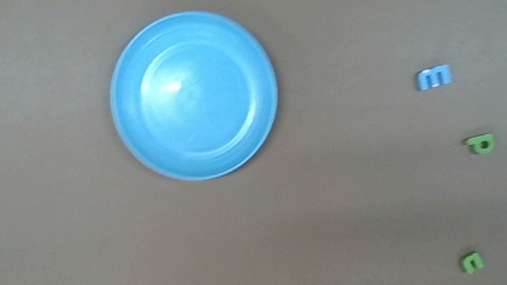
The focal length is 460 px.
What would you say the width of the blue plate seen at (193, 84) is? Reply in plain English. The real width of the blue plate seen at (193, 84) is roughly 20.2 cm.
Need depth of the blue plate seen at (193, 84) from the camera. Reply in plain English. Measured from the camera, the blue plate seen at (193, 84) is 57.0 cm away.
